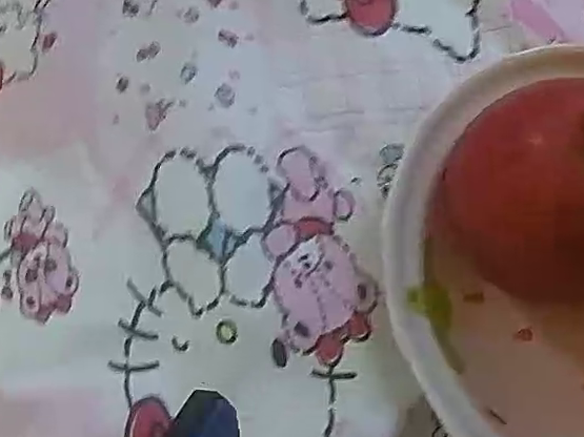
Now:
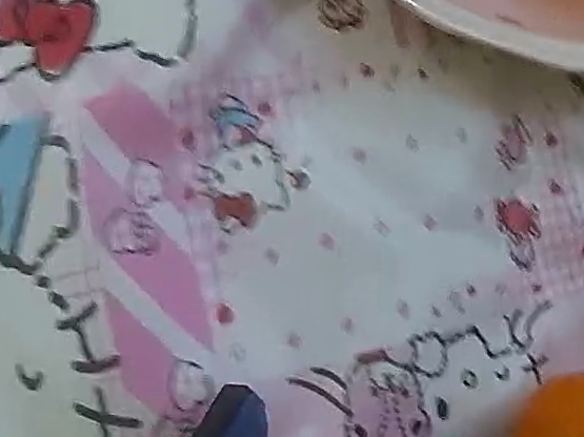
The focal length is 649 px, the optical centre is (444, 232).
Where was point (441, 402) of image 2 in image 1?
out of view
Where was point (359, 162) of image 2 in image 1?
out of view
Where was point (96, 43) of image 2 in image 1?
out of view
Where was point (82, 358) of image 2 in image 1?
out of view
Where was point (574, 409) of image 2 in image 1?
out of view
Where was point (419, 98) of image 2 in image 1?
out of view
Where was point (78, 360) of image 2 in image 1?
out of view
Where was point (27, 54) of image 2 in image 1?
out of view
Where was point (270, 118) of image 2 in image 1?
out of view
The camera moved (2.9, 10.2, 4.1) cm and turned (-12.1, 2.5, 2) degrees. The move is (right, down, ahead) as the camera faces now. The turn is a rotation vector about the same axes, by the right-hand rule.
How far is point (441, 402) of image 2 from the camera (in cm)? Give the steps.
Same point in image 1: out of view, so can't triangulate
Depth by eye ≈ 17.4 cm
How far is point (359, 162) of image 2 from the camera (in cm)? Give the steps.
Same point in image 1: out of view, so can't triangulate
Depth by eye ≈ 18.4 cm
